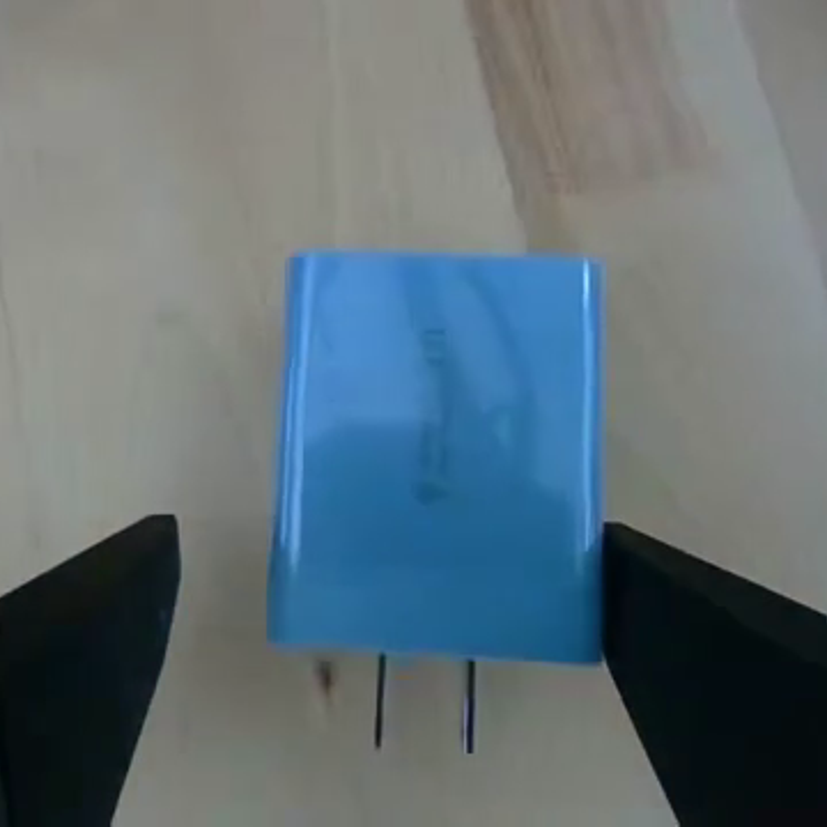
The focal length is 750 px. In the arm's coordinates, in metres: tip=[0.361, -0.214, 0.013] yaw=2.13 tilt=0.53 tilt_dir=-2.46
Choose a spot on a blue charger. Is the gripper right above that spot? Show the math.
Blue charger: at (439, 462)
Spot straight below the gripper: (378, 550)
Offset right in the image ≈ 0.008 m
Offset up in the image ≈ 0.011 m
Image right, in the arm's axes = (cos(yaw), sin(yaw)) = (cos(2.13), sin(2.13)) = (-0.531, 0.848)
Image up, in the arm's axes = (-sin(yaw), cos(yaw)) = (-0.848, -0.531)
Move = offset right * image right + offset up * image up = 0.008 * (-0.531, 0.848) + 0.011 * (-0.848, -0.531) = (-0.014, 0.001) m
New position = tip + move = (0.361, -0.214) + (-0.014, 0.001) = (0.347, -0.213) m
Distance to move = sqrt((-0.014)^2 + 0.001^2) = 0.014 m
Lined up (within 0.02 m)? 0.014 < 0.02, so yes
